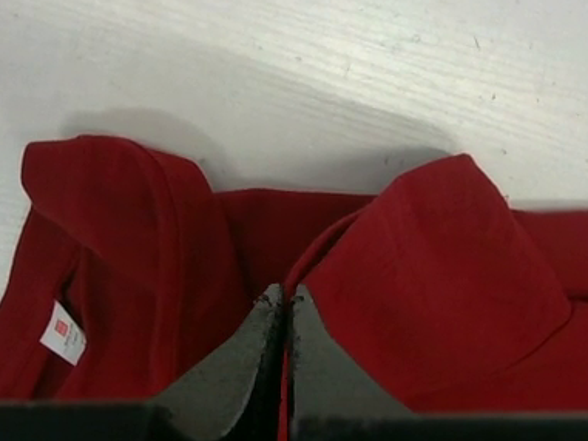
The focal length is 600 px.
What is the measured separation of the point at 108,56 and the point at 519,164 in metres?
0.201

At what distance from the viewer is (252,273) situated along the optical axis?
287 mm

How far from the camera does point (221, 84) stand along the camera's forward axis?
275 millimetres

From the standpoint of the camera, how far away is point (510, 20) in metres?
0.280

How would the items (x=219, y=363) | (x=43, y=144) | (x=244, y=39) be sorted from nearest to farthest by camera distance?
(x=219, y=363) < (x=43, y=144) < (x=244, y=39)

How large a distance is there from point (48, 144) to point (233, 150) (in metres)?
0.081

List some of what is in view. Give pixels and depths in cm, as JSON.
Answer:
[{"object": "white label", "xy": [64, 332], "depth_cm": 28.4}]

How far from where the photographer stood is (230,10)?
0.268 meters

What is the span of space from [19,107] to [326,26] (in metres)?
0.141

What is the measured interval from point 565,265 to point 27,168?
257mm

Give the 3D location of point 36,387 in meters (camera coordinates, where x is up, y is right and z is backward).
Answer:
(-0.081, -0.124, -0.291)

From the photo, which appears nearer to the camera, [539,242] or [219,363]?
[219,363]

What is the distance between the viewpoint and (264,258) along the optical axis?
0.940 feet

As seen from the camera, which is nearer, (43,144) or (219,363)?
(219,363)

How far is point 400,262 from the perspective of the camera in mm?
273

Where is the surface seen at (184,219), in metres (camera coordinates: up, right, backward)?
(0.000, -0.045, -0.249)

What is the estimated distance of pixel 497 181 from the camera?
29.8cm

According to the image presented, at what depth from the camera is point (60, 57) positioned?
0.872 ft
